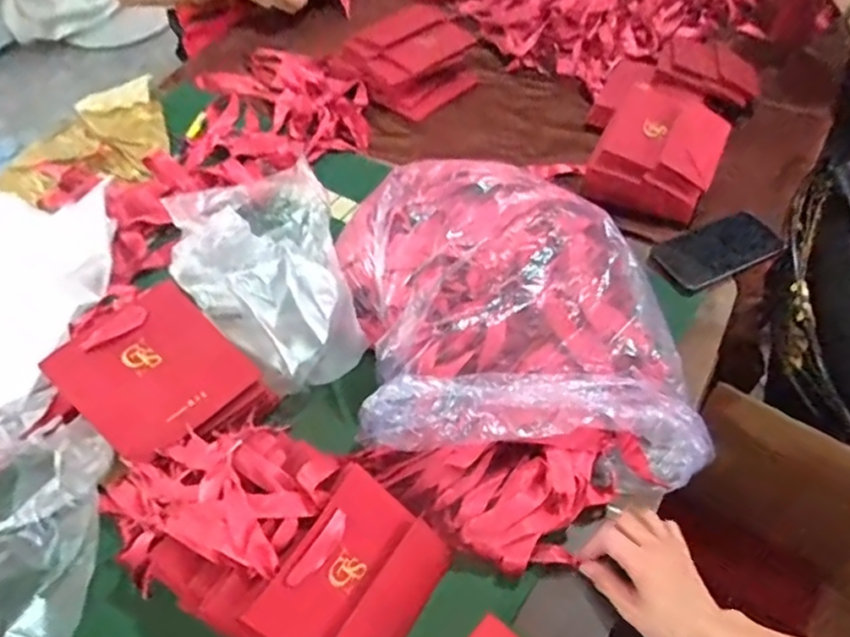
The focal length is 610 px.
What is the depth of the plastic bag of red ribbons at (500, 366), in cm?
58.1
